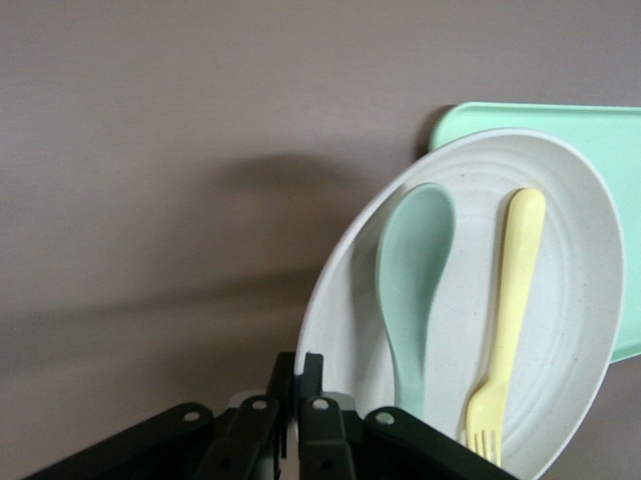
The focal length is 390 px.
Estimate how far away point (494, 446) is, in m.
0.201
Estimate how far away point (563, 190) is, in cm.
19.0
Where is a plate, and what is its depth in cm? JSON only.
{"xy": [568, 334], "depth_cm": 21.6}
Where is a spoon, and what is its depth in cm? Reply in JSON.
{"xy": [417, 235], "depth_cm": 15.4}
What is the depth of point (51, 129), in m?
0.203
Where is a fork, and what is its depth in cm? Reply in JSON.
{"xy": [526, 210], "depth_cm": 18.4}
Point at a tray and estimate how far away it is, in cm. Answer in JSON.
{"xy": [606, 132], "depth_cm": 36.0}
